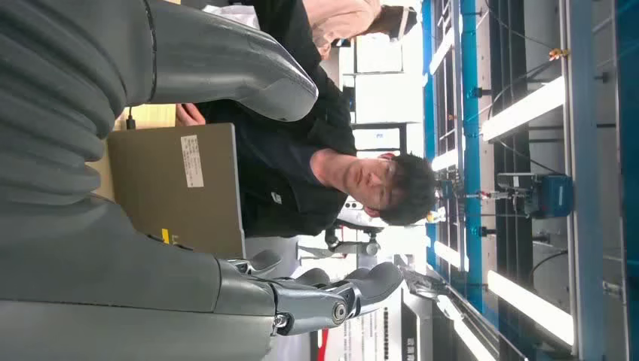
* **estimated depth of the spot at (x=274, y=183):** 0.923 m.
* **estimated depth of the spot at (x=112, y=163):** 0.553 m.
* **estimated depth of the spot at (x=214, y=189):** 0.500 m.
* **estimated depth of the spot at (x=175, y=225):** 0.541 m.
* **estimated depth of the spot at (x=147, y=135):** 0.514 m.
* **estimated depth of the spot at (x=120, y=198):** 0.564 m.
